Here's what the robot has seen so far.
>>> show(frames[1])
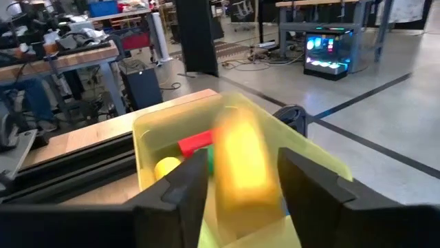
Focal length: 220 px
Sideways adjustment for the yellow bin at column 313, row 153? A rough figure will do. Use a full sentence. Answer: Taken left-right from the claw, the yellow bin at column 313, row 153 is located 59 mm right.
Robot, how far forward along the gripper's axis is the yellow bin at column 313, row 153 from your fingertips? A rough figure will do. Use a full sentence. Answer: The approach depth from the fingertips to the yellow bin at column 313, row 153 is about 49 mm.
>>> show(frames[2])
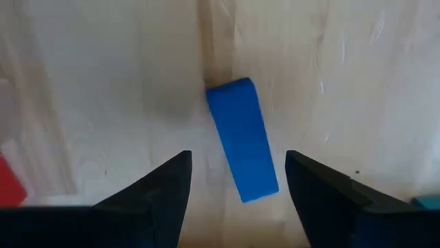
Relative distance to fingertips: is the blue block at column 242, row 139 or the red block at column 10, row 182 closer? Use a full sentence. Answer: Out of the blue block at column 242, row 139 and the red block at column 10, row 182, the TCP is closer to the blue block.
